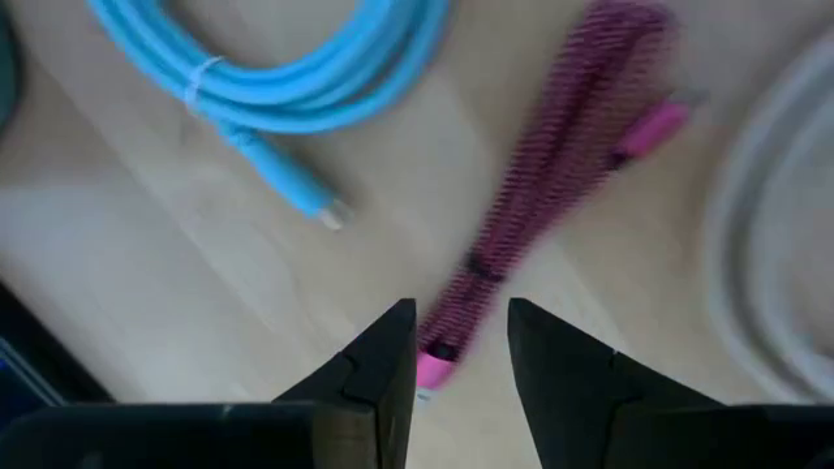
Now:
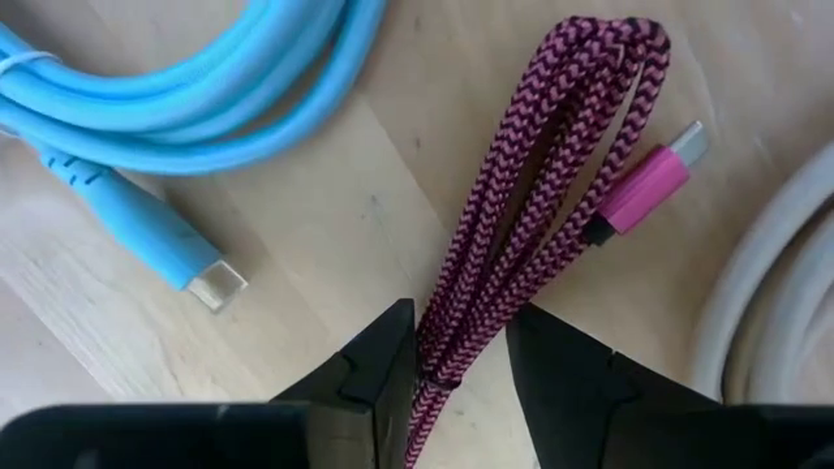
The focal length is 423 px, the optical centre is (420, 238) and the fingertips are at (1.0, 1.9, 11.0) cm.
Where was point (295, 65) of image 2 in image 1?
[386, 53]
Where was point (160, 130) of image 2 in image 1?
[292, 103]
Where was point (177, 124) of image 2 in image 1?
[308, 98]
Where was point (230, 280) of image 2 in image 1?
[343, 213]
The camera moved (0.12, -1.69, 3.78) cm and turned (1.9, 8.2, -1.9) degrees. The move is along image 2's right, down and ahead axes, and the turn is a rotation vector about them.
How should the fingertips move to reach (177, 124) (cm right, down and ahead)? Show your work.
Match in image 1: (308, 98)
Lens distortion: small
Corrected for the turn = (308, 98) rotated by (-1.9, -8.2, 1.9) degrees = (247, 102)
Shift in x = 247 - 177 = 70 px
Pixels from centre = 247 - 420 = -173 px
Depth = (focal length * move right - pixels from centre * move ahead) / shift = (423 * 0.12 - (-173) * 3.78) / 70 = (50.76 - (-653.94)) / 70 = 704.7 / 70 = 10.1 cm
Right of the camera = (x - centre x) * depth / focal length = (177 - 420) * 10.1 / 423 = -5.8 cm
Down from the camera = (y - centre y) * depth / focal length = (124 - 238) * 10.1 / 423 = -2.7 cm
From the fingertips = (right, down, depth) - fingertips = (-5.8, -2.7, 10.1) - (1.0, 1.9, 11.0) = (-6.8, -4.6, -0.9) cm
If I closed now, would that point be between the fingertips? no
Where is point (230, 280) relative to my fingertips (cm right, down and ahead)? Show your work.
Match in image 1: (343, 213)
Lens distortion: small
Corrected for the turn = (343, 213) rotated by (-1.9, -8.2, 1.9) degrees = (279, 223)
Shift in y = 223 - 280 = -57 px
Pixels from centre = 223 - 238 = -15 px
Depth = (focal length * move down - pixels from centre * move ahead) / shift = (423 * (-1.69) - (-15) * 3.78) / (-57) = (-714.87 - (-56.7)) / (-57) = -658.17 / (-57) = 11.5 cm
Right of the camera = (x - centre x) * depth / focal length = (230 - 420) * 11.5 / 423 = -5.2 cm
Down from the camera = (y - centre y) * depth / focal length = (280 - 238) * 11.5 / 423 = 1.1 cm
From the fingertips = (right, down, depth) - fingertips = (-5.2, 1.1, 11.5) - (1.0, 1.9, 11.0) = (-6.2, -0.8, 0.5) cm
If I closed now, would that point be between the fingertips? no
